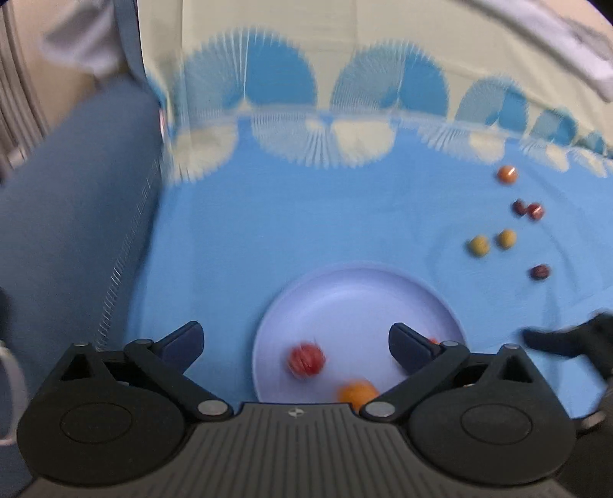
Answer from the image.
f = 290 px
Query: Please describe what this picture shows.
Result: A dark two-fingered gripper is positioned over a pale round plate holding small red and orange items, on a table with a blue patterned cloth and more small round items scattered to the right.
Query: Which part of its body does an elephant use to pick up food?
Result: An elephant uses its trunk to pick up food.
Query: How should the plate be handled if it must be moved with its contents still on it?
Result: Keep it level and move slowly.
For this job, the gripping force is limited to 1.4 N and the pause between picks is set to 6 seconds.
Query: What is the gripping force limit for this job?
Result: 1.4 N
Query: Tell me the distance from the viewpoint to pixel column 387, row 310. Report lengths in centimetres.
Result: 27.1 centimeters
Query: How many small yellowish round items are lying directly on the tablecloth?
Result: There are two yellowish round items on the tablecloth.
